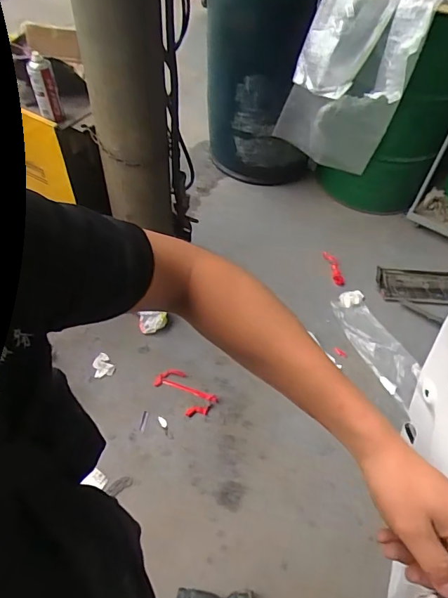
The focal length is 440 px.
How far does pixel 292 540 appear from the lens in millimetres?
1286

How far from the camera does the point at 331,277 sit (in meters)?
1.852

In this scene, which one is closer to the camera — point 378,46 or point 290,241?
point 378,46

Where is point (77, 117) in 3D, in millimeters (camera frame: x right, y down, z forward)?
(-444, -552, 1348)

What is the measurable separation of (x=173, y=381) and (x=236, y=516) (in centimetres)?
49.1

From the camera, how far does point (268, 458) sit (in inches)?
56.57

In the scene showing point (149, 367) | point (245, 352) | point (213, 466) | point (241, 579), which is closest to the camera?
point (245, 352)

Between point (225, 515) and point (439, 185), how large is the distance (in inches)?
66.71

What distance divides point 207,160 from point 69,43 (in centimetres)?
102.7

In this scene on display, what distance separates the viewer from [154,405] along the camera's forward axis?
1533 millimetres

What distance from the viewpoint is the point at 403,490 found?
339 mm

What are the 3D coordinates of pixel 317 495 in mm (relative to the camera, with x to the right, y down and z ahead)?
(289, 605, 1357)

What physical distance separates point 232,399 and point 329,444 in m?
0.354

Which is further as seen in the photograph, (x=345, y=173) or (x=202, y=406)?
(x=345, y=173)

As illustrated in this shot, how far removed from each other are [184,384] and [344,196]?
1.180m

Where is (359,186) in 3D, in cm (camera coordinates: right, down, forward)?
(62.0, -51.5, 202.5)

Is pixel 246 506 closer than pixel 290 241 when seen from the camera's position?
Yes

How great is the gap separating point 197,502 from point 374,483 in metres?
1.128

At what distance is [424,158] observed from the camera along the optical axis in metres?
1.873

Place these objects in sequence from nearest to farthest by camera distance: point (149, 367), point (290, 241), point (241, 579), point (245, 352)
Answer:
point (245, 352) < point (241, 579) < point (149, 367) < point (290, 241)

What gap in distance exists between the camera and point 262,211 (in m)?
2.042

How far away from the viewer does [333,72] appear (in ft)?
5.314

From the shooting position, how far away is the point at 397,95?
154.5 centimetres
